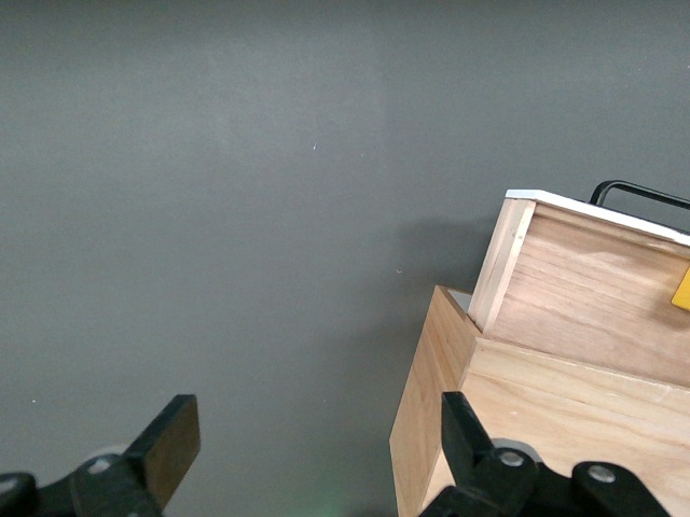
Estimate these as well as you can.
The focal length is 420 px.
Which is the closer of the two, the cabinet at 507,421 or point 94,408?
cabinet at 507,421
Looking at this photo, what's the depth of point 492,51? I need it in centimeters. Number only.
52.8
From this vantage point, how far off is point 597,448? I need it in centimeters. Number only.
40.7
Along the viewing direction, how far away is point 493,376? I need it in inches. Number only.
15.4
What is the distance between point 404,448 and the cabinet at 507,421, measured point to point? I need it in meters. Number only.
0.184
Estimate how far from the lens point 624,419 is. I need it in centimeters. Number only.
40.0
